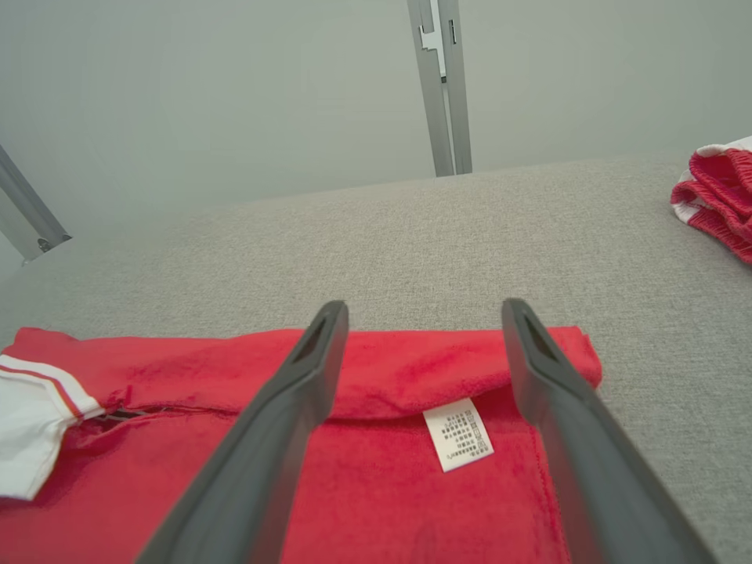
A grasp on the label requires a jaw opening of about 0.026 m.
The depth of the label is 0.188 m.
